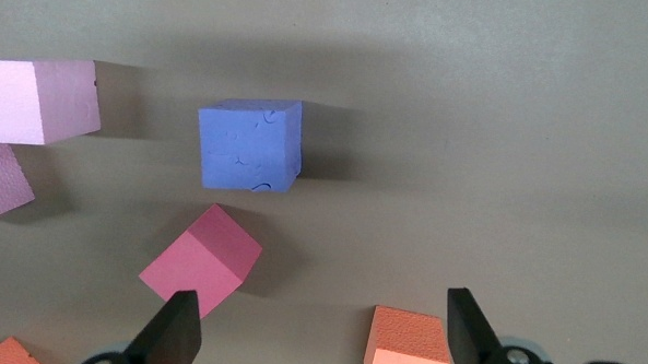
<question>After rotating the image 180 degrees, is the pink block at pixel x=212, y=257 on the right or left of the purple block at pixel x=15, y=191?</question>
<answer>Left</answer>
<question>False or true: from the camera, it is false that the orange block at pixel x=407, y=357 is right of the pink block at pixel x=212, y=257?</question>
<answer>False</answer>
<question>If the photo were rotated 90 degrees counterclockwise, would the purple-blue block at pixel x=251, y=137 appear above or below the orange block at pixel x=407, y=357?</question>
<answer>Below</answer>
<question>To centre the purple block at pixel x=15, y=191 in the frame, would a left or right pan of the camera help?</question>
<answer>Left</answer>
